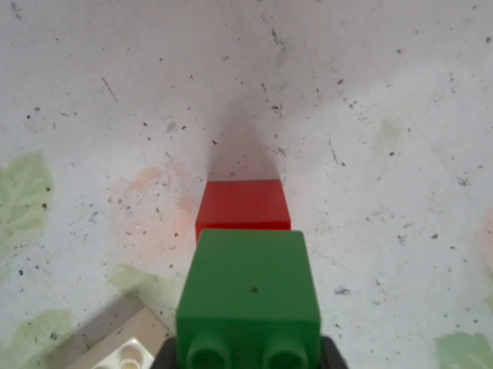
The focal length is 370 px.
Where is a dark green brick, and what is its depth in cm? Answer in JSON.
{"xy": [249, 340], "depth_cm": 8.0}
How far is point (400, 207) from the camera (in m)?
0.16
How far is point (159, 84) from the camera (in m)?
0.15
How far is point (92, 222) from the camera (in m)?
0.16
